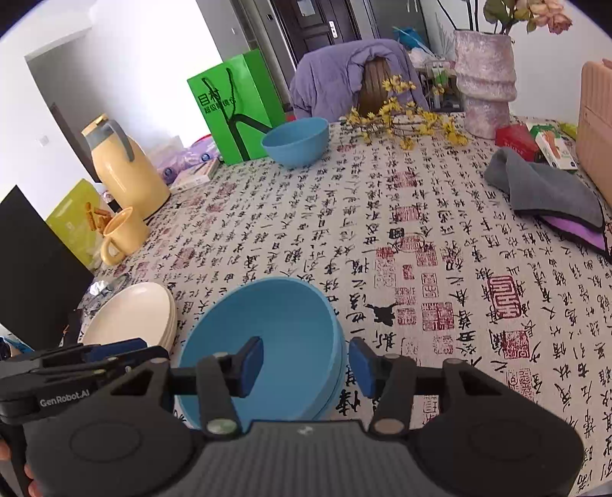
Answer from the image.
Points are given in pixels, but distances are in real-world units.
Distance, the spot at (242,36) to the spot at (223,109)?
121.2 in

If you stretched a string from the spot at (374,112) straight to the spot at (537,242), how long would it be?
40.1 in

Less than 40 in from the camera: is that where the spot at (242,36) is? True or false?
false

